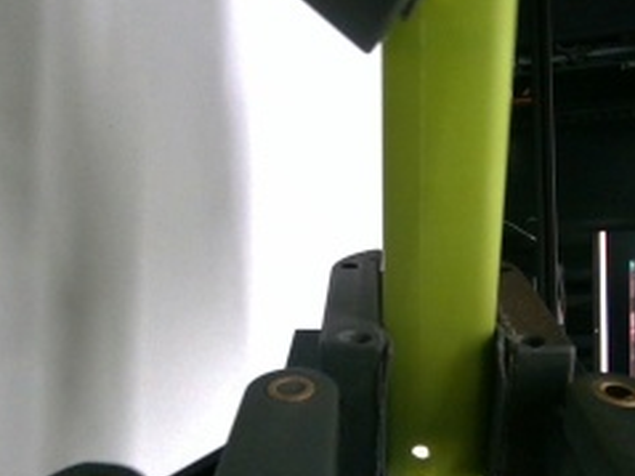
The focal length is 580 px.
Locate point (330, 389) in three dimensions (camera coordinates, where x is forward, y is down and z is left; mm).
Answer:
(69, 18, -2)

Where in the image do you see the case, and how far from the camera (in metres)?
(442, 267), 0.075 metres

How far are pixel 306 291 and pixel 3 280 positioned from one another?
0.460ft

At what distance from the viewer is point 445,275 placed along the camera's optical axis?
75mm

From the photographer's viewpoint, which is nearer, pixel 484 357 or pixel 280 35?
pixel 484 357

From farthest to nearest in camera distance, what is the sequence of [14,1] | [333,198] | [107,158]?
[333,198] > [107,158] > [14,1]

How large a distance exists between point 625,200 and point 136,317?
1.237 metres

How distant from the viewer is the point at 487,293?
0.250 ft

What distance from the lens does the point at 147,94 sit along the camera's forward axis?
16.0 centimetres

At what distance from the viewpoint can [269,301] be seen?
216 mm

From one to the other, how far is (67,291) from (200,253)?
5.1 centimetres

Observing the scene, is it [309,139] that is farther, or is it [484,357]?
[309,139]

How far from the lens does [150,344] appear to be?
0.156m

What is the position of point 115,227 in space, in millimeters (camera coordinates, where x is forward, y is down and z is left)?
(147, -2, 49)

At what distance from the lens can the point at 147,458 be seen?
0.152m

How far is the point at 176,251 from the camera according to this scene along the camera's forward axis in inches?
6.62

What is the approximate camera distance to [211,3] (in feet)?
0.628

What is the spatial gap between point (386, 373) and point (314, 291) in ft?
0.575
